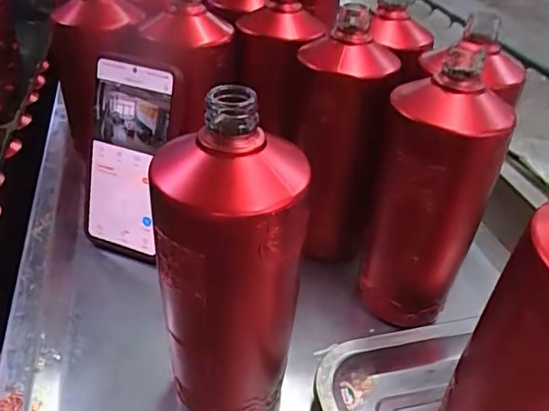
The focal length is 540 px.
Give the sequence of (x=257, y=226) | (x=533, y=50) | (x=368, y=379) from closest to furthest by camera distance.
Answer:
(x=257, y=226)
(x=368, y=379)
(x=533, y=50)

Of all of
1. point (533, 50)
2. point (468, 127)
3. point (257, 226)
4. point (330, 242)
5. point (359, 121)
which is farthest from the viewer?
point (533, 50)

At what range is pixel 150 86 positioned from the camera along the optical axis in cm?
43.1

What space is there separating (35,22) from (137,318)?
3.337ft

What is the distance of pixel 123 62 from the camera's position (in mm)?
434

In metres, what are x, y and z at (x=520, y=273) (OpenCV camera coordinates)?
(0.119, 0.033, 0.261)

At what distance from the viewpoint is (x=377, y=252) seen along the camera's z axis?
0.407 meters

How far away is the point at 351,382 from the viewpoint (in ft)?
1.245

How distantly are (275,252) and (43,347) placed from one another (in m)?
0.222

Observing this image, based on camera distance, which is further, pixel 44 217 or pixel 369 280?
pixel 44 217

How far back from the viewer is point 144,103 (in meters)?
0.438

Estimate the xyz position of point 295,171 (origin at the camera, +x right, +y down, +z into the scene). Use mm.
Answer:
(11, -17, 271)

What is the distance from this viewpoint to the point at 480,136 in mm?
336

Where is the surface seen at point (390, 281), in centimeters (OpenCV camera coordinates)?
(9.0, 5.9, 41.7)

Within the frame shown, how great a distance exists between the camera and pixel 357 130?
1.412 ft

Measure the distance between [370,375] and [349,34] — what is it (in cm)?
25.5

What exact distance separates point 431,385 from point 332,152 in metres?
0.192

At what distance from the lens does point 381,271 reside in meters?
0.417

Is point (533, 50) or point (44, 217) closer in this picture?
point (44, 217)

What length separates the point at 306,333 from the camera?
1.659 ft

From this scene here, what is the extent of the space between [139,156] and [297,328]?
8.44 inches

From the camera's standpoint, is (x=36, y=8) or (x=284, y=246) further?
(x=36, y=8)

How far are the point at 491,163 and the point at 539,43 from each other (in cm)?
84.2
